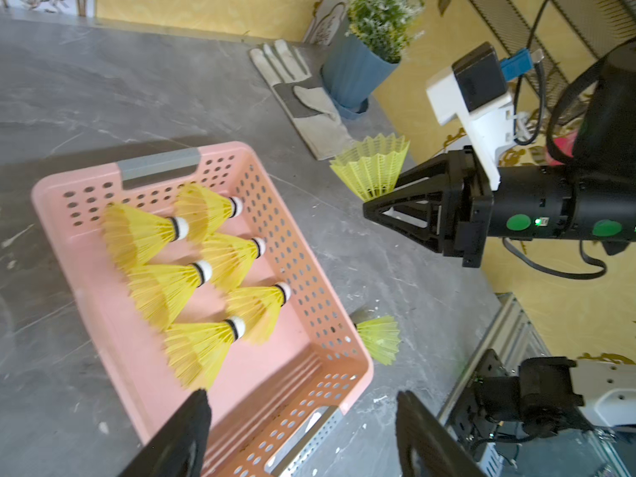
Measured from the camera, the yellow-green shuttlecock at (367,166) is 25 cm away.
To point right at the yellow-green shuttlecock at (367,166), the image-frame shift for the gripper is up.
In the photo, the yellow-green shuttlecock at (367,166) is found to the right of the gripper.
